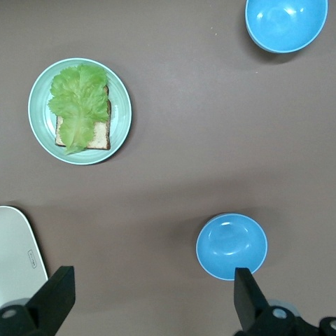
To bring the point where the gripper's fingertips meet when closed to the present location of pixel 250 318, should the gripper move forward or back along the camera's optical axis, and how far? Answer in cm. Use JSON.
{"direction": "back", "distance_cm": 4.9}

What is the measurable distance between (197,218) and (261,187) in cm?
14.4

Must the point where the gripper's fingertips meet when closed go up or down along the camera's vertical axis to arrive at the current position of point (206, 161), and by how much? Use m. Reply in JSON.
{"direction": "up", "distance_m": 0.076}

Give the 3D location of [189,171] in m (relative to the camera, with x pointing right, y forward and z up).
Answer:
(0.043, 0.547, -0.008)

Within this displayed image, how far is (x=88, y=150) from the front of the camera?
1.762 feet

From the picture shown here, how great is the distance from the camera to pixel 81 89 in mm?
504

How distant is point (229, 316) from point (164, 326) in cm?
14.6

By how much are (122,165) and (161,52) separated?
0.234 metres

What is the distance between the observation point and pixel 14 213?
55.2cm

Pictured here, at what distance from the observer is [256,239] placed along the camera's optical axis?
0.535 m

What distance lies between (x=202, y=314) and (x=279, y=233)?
0.247 m

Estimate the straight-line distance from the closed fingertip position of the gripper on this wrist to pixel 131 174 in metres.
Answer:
0.399

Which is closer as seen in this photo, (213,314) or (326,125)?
(326,125)

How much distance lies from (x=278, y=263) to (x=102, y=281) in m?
0.383

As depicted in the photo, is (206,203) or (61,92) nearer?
(61,92)

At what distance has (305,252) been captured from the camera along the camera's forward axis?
559mm

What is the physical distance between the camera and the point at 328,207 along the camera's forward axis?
54.2cm

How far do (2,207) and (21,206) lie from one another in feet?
0.122

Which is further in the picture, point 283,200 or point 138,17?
point 283,200

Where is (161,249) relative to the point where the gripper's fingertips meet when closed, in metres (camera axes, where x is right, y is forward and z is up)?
(-0.005, 0.412, -0.110)

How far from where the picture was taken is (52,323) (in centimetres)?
12.3

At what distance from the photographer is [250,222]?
533 millimetres

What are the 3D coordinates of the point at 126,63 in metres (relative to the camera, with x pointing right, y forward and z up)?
(-0.080, 0.522, 0.201)

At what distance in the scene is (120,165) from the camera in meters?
0.553

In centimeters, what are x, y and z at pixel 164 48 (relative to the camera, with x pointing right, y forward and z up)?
(-0.6, 51.4, 22.6)
